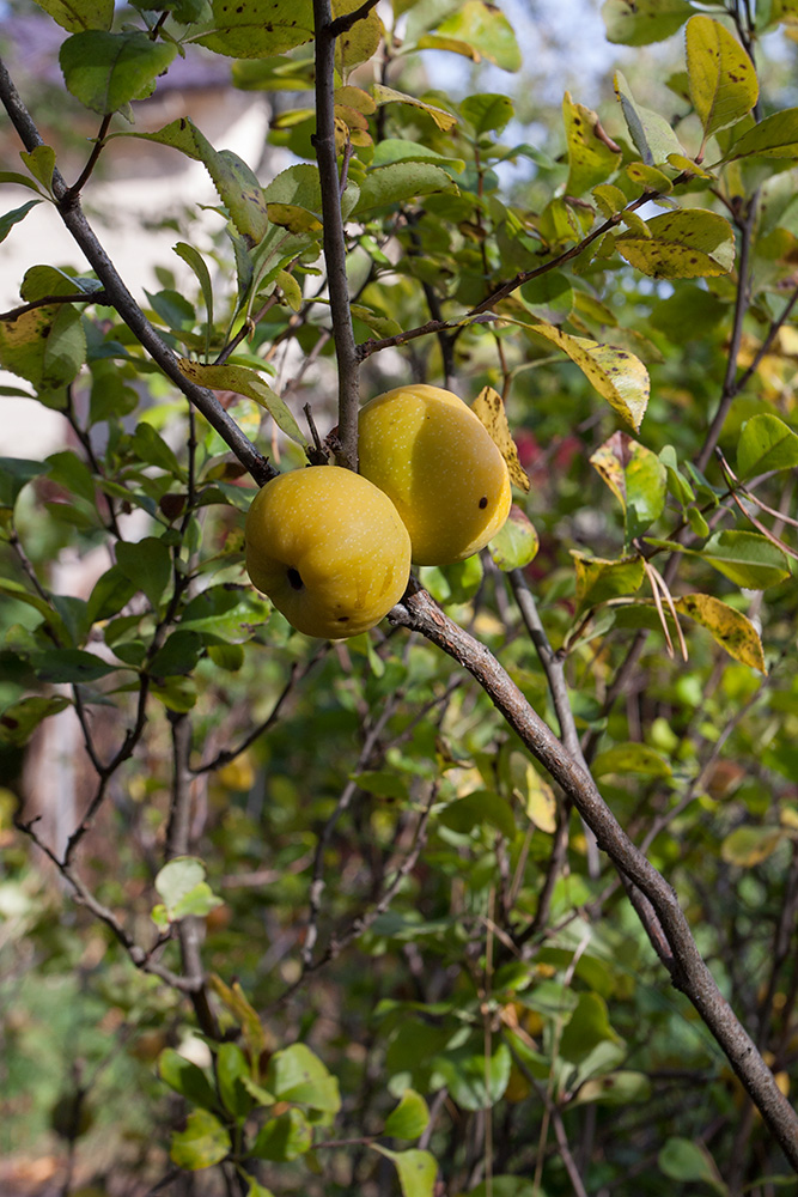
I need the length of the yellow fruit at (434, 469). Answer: It comes to about 5.2cm.
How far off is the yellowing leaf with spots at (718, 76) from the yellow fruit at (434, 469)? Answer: Roughly 15.0cm in a straight line.
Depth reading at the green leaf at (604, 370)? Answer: I'd estimate 35.8cm.
